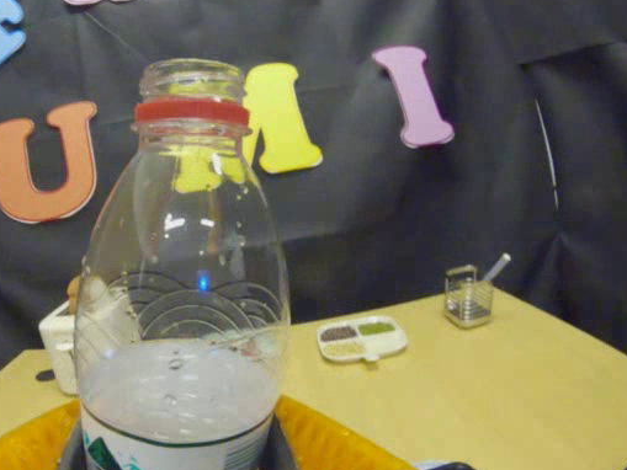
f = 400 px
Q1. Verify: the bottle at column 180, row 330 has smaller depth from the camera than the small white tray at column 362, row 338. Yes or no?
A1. Yes

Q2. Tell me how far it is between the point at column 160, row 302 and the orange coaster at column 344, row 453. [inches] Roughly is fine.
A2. About 3 in

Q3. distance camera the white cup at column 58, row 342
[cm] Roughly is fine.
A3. About 53 cm

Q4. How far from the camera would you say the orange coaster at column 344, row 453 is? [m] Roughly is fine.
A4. About 0.10 m

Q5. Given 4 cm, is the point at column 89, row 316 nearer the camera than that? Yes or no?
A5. No

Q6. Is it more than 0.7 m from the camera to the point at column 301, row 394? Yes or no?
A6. No

